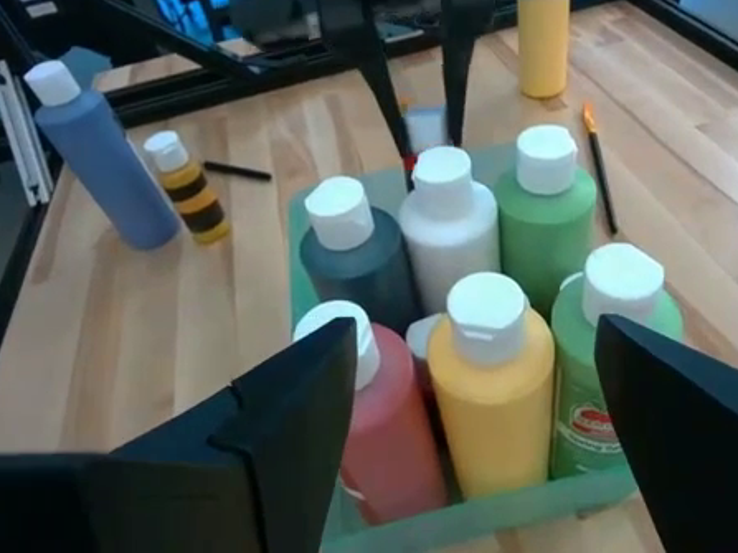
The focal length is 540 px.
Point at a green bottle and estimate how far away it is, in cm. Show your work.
Location: (545, 190)
Edge pixels: (499, 221), (591, 221)
Apparent size = 591 - 499 = 92 px
True size ≈ 4.4 cm
Distance from the camera = focal length × true size / apparent size = 540 × 4.4 / 92 = 25.8 cm
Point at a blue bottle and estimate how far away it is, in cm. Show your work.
Location: (75, 118)
Edge pixels: (36, 64), (166, 240)
Apparent size = √((166 - 36)² + (240 - 64)²) = 219 px
True size ≈ 16.3 cm
Distance from the camera = focal length × true size / apparent size = 540 × 16.3 / 219 = 40.2 cm
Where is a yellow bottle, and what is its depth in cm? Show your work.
Location: (491, 347)
Edge pixels: (436, 395), (554, 367)
Apparent size = √((554 - 436)² + (395 - 367)²) = 121 px
True size ≈ 4.5 cm
Distance from the camera = focal length × true size / apparent size = 540 × 4.5 / 121 = 20.1 cm
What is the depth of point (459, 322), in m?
0.183
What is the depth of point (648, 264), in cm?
19.0
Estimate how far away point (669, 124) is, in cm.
51.4
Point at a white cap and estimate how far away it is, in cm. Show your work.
Location: (335, 203)
Edge pixels: (328, 178), (351, 248)
Apparent size = √((351 - 328)² + (248 - 178)²) = 74 px
True size ≈ 3.4 cm
Distance from the camera = focal length × true size / apparent size = 540 × 3.4 / 74 = 24.8 cm
